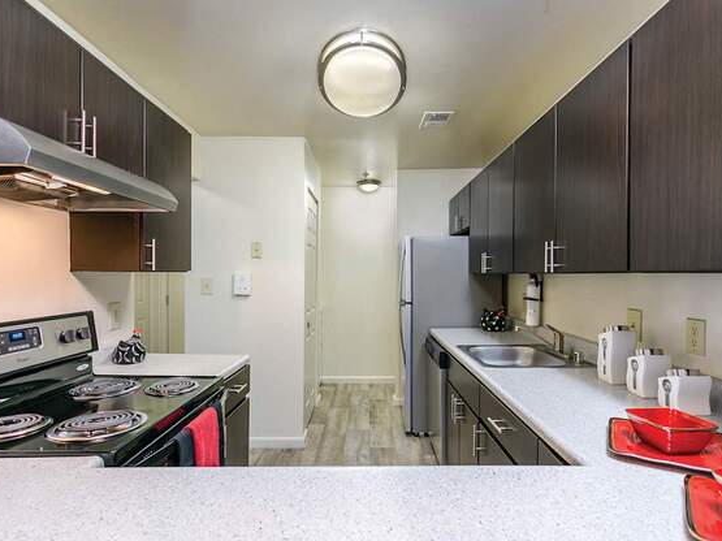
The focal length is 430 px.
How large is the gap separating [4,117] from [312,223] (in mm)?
2968

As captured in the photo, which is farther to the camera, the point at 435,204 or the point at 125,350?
the point at 435,204

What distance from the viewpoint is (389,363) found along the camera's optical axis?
205 inches

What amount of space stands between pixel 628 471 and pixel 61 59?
1.99 metres

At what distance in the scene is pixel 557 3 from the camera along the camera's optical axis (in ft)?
5.34

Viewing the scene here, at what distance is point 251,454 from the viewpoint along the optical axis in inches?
126

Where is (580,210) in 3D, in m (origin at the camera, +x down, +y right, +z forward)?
(-0.22, 0.81, 1.56)

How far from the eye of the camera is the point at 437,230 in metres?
4.17

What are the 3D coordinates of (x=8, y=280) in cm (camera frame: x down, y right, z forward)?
(4, -128, 156)

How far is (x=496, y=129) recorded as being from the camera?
3.05 meters

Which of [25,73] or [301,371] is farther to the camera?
[301,371]

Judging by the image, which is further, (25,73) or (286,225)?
(286,225)

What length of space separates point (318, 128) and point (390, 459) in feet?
8.03

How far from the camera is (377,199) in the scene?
5175 mm

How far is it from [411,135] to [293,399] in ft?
7.25

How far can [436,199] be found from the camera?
4198 millimetres

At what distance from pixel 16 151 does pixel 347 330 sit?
4355 millimetres

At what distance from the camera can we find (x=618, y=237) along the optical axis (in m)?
1.33

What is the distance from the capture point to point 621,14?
5.45ft

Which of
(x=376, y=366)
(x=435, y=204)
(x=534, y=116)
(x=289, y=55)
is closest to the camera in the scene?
(x=289, y=55)

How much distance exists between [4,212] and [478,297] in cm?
300

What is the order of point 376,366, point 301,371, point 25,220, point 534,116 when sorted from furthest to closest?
point 376,366 → point 301,371 → point 534,116 → point 25,220

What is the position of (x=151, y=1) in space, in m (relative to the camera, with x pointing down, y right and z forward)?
(-1.04, -0.81, 1.65)
